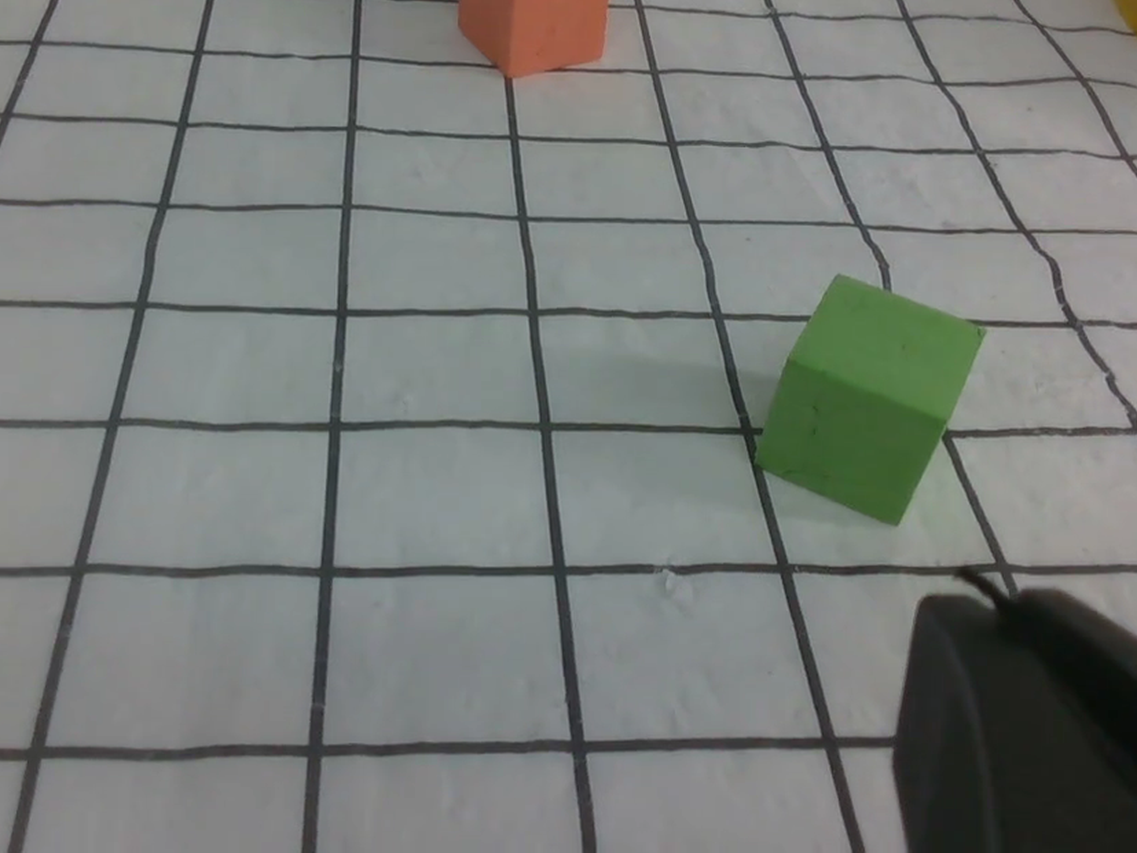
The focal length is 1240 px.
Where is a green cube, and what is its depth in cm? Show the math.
Pixel: (868, 401)
Endpoints: (825, 496), (906, 298)
Size in pixels = √((906 - 825)² + (496 - 298)²) = 214 px
True size ≈ 5.1 cm
Distance = focal length × true size / size in pixels = 1240 × 5.1 / 214 = 29.6 cm
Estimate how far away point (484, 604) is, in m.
0.276
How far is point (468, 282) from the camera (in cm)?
35.8
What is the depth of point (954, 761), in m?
0.098
